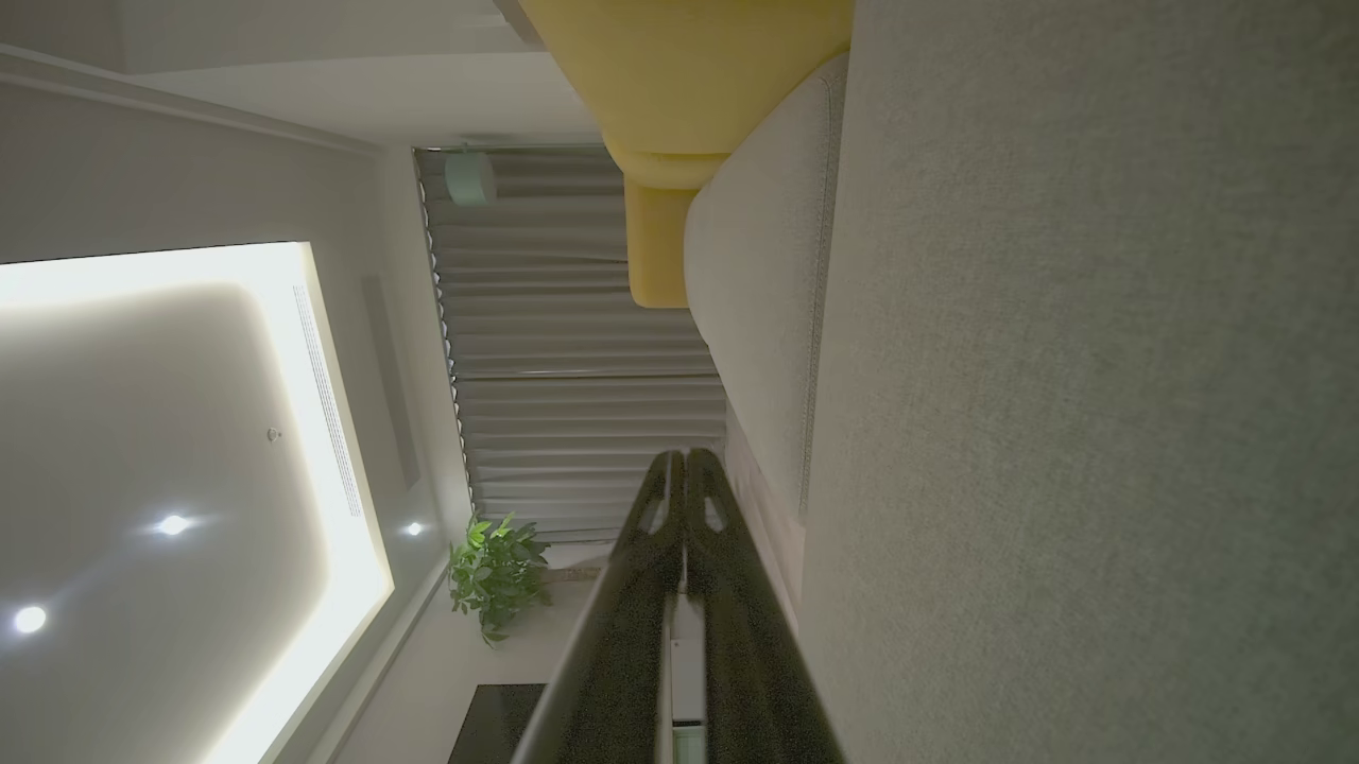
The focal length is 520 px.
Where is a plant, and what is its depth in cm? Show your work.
Pixel: (494, 573)
Endpoints: (454, 605), (537, 541)
Span in pixels = √((537 - 454)² + (605 - 541)²) = 105 px
Real span ≈ 66.4 cm
Depth = focal length · real span / span in pixels = 520 · 66.4 / 105 = 328.8 cm
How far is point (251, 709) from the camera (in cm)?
249.4
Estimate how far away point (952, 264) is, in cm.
20.8
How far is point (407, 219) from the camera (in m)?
3.458
